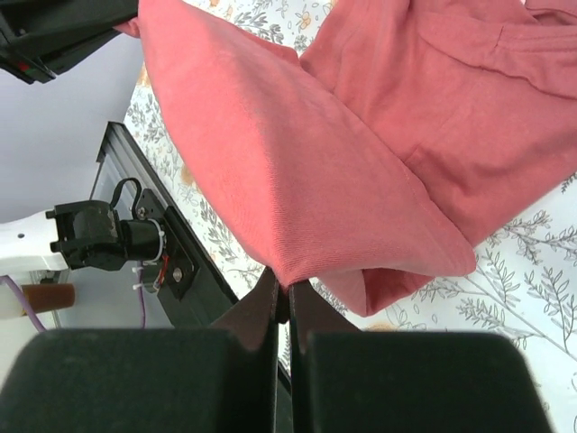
Relative to the point at <523, 159>, the point at <376, 45> is further back by 6.2 centimeters.
Relative to the point at <537, 69>, the point at <436, 17> is further back by 4.6 centimeters.
Relative to the point at <436, 111>, the point at <50, 121> is further back by 37.3 centimeters.
The scene depth at the point at <416, 254> is 17.1 centimeters.
